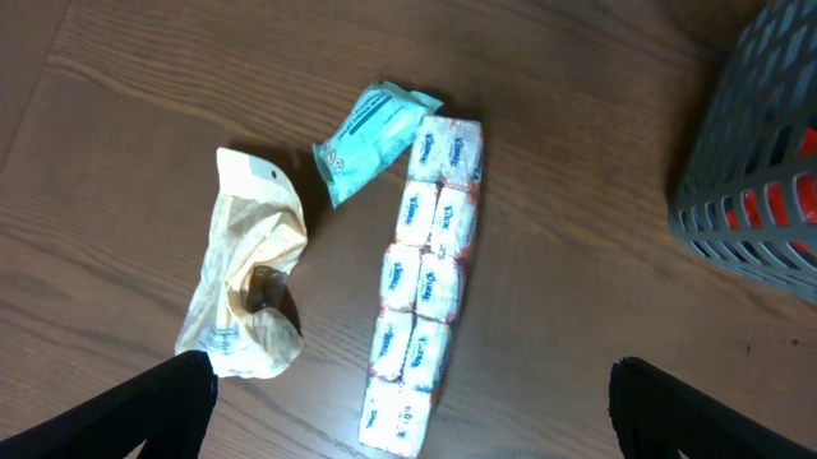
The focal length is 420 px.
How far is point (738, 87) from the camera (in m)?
0.31
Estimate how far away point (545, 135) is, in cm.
39.7
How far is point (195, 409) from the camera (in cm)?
8.9
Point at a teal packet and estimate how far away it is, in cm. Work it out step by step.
Pixel: (375, 134)
Opposite edges: (326, 181), (413, 91)
Span in pixels = √((413 - 326)² + (181 - 91)²) = 125 px
True span ≈ 11.4 cm
Depth = focal length · true span / span in pixels = 420 · 11.4 / 125 = 38.3 cm
